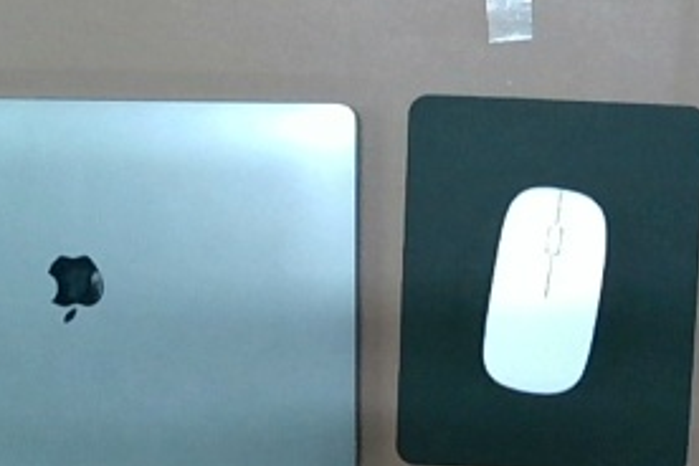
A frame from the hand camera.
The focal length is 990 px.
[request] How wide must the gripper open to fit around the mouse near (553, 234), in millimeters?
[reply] around 60 mm
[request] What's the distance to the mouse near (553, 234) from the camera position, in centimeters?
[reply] around 53.7 cm
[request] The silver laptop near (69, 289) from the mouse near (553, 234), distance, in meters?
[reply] around 0.268 m
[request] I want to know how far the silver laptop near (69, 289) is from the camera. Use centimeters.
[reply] around 54.0 cm
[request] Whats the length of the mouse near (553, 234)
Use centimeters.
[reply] around 11.5 cm
